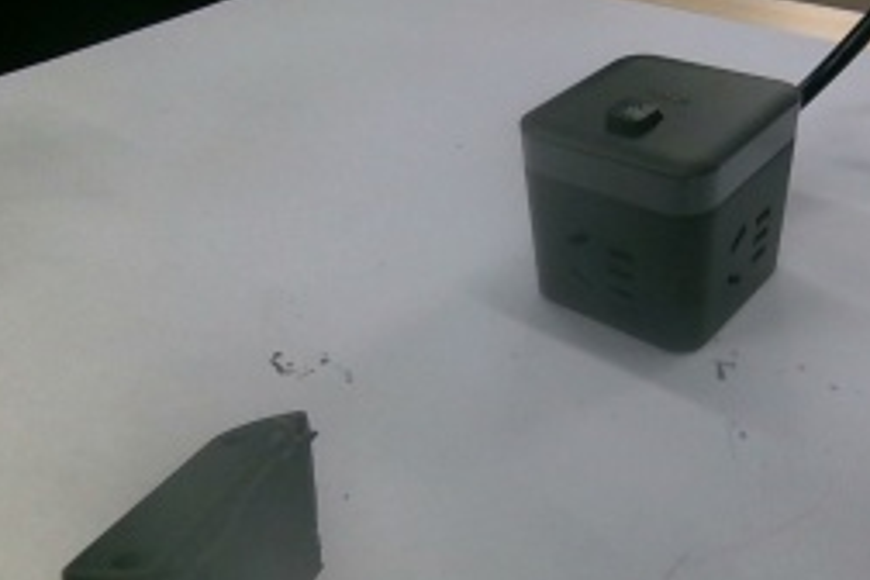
The dark grey cube-shaped power socket is approximately 7.0 cm in width.
From where the picture was taken, the dark grey cube-shaped power socket is about 18.4 cm away.
